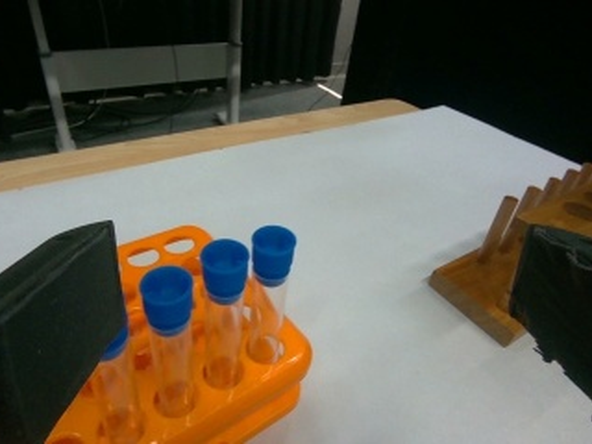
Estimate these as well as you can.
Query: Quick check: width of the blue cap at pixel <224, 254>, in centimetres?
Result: 1.4 cm
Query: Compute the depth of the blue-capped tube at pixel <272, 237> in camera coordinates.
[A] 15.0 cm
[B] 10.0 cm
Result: A
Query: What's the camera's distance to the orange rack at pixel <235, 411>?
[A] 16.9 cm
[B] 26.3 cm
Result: A
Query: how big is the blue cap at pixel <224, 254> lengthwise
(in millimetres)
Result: 22 mm
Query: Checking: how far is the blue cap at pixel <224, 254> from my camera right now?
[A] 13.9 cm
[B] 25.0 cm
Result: A
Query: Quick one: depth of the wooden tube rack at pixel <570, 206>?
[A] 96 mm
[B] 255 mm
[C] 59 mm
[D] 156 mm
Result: B
